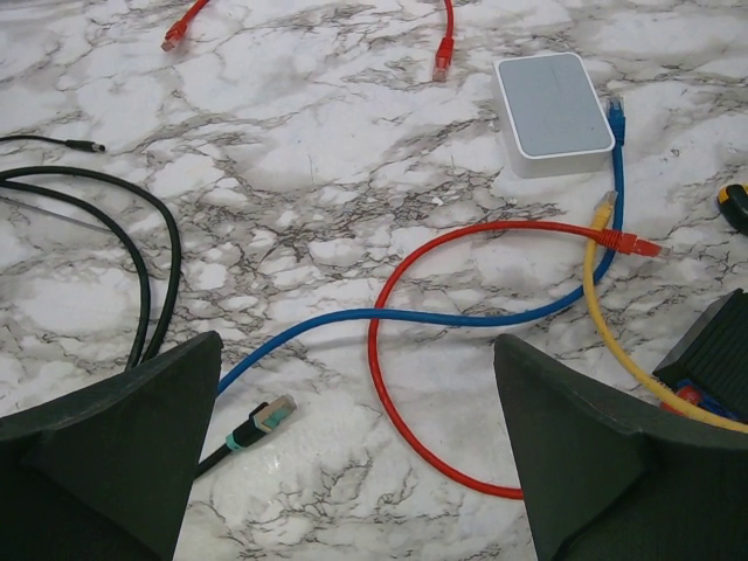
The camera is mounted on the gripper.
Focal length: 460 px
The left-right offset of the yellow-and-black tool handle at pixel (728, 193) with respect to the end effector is 246mm to the right.
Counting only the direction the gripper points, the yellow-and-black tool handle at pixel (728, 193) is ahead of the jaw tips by 165mm.
